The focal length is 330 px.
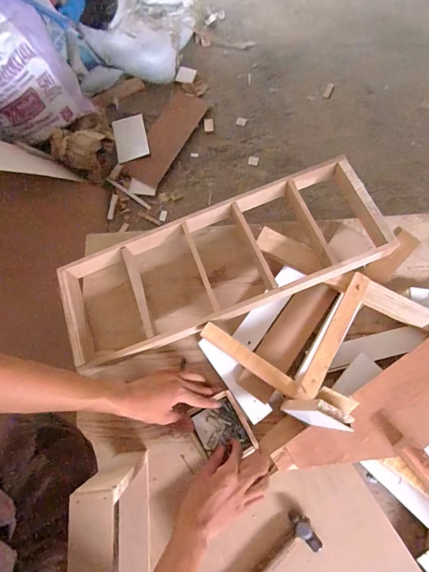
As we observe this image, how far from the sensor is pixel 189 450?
0.586 m

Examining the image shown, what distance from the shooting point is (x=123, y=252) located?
0.637 m

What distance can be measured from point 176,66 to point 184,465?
75.56 inches

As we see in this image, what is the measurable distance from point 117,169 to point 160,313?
1156 mm

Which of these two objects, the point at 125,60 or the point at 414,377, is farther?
the point at 125,60

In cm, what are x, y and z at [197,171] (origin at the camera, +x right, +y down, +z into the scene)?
(-8.6, -57.2, 162.5)

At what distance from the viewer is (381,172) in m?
1.628

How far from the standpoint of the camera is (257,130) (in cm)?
165.7

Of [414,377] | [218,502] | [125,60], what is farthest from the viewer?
[125,60]

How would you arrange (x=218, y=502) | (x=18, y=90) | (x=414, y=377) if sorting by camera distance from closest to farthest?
1. (x=218, y=502)
2. (x=414, y=377)
3. (x=18, y=90)

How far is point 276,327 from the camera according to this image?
623 mm

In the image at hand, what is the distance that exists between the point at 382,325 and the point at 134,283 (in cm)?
49.6

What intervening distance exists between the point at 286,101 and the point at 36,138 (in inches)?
51.38

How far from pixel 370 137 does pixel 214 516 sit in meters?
1.835

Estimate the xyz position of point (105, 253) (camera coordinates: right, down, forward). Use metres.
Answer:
(-0.212, -0.064, 0.637)

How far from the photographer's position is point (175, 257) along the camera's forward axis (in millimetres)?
677

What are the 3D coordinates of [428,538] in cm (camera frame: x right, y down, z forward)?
(34.0, 40.2, 52.0)

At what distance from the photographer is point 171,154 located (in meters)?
1.621

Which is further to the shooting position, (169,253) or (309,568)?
(169,253)

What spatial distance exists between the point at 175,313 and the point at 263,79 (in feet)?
5.512

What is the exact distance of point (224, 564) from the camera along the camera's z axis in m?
0.501

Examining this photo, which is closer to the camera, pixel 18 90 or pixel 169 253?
pixel 169 253

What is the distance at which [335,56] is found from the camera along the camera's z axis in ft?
5.900
